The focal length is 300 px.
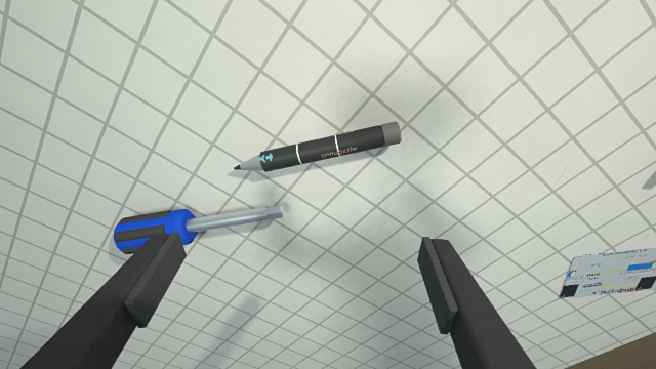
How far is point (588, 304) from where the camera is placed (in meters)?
0.271

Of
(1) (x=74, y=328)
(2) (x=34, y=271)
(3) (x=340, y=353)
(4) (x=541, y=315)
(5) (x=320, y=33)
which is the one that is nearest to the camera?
(1) (x=74, y=328)

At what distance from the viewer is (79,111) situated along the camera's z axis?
0.176m

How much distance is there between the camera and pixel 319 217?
0.218m

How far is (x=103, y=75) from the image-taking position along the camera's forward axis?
0.539ft

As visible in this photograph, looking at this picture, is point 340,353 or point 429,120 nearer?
point 429,120

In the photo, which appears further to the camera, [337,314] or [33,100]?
[337,314]

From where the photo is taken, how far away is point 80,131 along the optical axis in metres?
0.183

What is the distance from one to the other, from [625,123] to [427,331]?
0.753ft

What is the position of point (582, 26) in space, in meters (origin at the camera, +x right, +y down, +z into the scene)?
(0.125, -0.078, 0.149)

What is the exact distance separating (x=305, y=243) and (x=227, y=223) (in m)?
0.063

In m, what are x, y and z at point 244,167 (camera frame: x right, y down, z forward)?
(-0.051, -0.010, 0.185)

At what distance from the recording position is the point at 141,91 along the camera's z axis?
0.555ft

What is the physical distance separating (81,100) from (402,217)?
0.695 feet

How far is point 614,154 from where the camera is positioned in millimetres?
187

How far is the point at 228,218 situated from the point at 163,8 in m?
0.120

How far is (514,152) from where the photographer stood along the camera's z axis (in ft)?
0.615
